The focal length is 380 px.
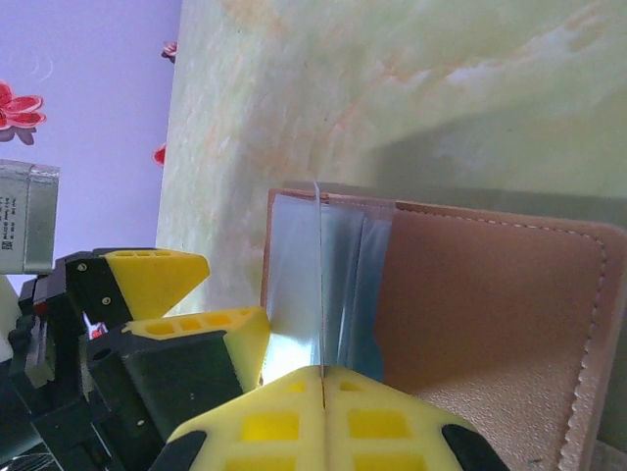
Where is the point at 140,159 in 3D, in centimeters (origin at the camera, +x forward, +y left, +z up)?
(62.2, 28.8, 12.5)

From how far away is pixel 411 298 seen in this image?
0.379ft

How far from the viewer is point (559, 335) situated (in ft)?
0.260

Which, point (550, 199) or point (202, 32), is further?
point (202, 32)

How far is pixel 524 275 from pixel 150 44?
699 millimetres

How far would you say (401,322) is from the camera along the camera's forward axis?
119 millimetres

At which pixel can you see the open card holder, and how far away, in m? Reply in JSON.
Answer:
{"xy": [490, 294], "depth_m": 0.093}

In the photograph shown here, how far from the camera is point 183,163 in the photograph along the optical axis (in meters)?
0.441

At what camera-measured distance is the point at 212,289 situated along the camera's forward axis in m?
0.303

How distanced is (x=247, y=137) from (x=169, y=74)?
469 mm

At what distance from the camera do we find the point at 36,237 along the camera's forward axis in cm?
15.0

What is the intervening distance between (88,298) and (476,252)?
8.93 inches

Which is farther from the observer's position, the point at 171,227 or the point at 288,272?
the point at 171,227

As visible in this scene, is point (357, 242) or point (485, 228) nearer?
point (485, 228)

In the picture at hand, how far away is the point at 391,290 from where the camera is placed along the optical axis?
4.86 inches

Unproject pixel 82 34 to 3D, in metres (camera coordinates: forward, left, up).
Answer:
(0.571, 0.354, 0.304)

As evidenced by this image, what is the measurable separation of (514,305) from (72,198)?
64.6cm

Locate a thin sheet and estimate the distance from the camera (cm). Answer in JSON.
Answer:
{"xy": [319, 280], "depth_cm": 15.6}

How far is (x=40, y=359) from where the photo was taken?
14.7 cm
